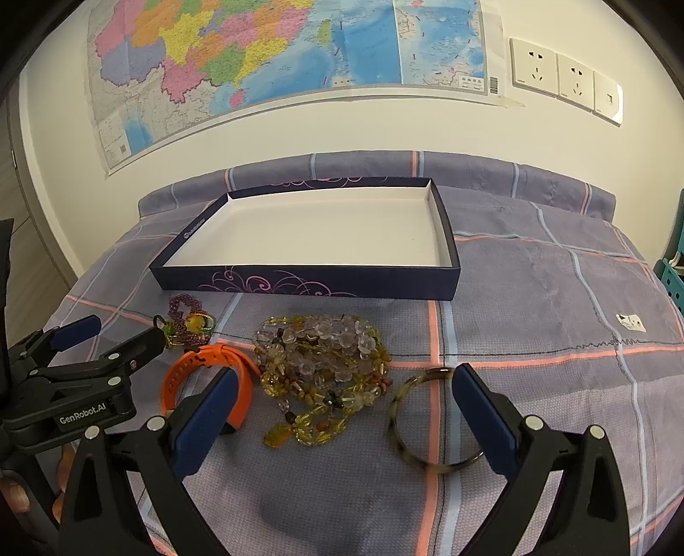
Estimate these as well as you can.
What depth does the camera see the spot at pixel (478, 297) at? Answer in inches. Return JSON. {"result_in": 7.3}
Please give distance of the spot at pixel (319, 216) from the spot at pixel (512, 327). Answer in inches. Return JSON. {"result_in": 9.4}
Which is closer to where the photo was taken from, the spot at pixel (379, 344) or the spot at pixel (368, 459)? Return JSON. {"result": "spot at pixel (368, 459)"}
